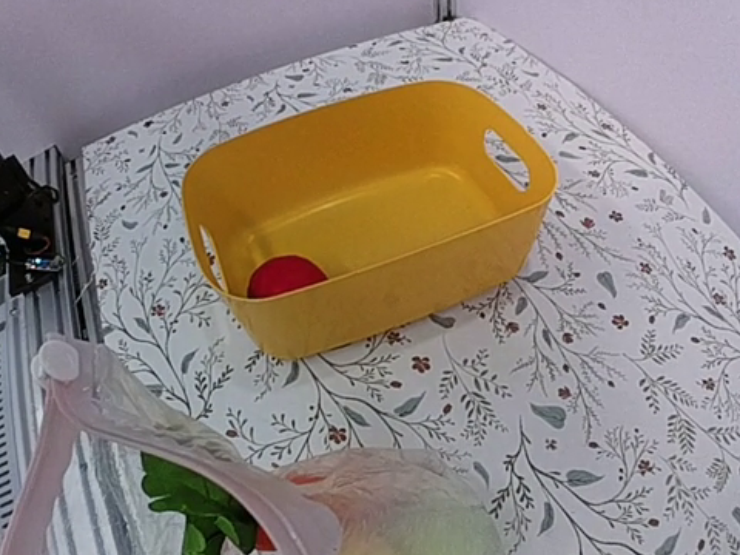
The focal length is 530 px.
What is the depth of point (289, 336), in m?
0.421
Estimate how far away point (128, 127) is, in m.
0.800
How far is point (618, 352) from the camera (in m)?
0.416
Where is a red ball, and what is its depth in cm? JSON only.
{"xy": [284, 275], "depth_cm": 43.6}
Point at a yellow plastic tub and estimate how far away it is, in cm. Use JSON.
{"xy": [380, 187], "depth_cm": 56.3}
